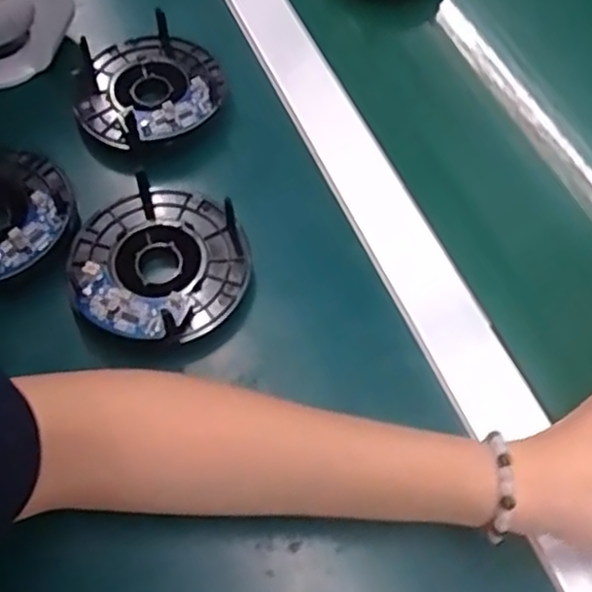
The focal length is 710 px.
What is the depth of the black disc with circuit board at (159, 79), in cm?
48.4
